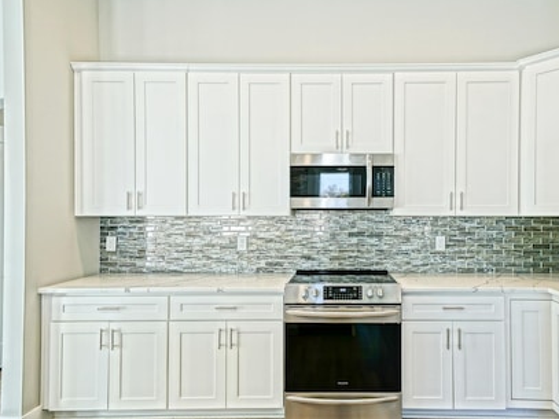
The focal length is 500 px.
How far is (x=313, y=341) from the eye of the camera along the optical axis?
3211 millimetres

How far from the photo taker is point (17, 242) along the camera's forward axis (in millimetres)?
3285

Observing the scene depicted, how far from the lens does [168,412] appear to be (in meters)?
3.40

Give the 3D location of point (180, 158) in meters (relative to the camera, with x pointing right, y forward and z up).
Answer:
(-0.71, 3.81, 0.37)

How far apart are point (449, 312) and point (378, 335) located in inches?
20.1

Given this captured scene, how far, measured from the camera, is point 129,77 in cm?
385

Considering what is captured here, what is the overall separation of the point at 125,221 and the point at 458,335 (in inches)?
107

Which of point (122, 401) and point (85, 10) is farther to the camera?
point (85, 10)

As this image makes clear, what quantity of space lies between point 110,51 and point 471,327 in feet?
11.4

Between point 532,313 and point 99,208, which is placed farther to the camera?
point 99,208

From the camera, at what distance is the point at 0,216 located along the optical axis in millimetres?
4835

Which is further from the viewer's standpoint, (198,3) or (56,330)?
(198,3)

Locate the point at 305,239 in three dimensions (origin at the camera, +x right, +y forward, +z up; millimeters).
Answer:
(218, 3981, -245)

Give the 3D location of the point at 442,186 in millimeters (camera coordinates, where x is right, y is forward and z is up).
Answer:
(1204, 3543, 172)

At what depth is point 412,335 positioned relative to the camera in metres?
3.20

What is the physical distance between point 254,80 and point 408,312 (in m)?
2.00

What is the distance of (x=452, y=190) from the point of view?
3531 millimetres

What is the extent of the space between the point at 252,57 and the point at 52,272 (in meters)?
2.18

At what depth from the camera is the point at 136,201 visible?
12.6ft

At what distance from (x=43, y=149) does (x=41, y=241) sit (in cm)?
61

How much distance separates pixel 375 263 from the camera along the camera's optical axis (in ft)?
12.8
